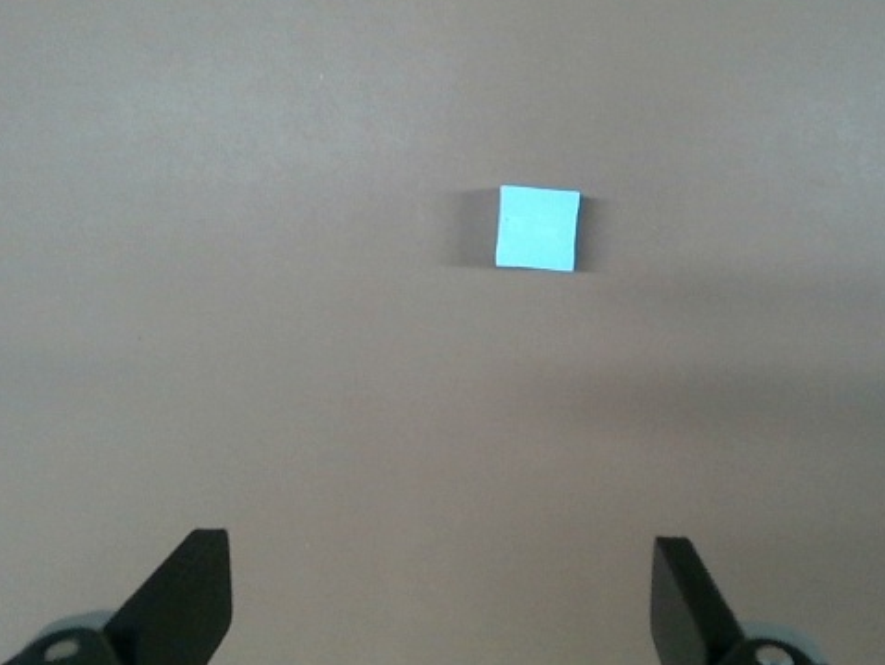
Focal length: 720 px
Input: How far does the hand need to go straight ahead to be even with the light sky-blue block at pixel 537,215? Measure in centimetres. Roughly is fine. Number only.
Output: 38
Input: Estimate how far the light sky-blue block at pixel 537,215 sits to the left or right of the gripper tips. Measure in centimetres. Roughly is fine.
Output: 5 to the right
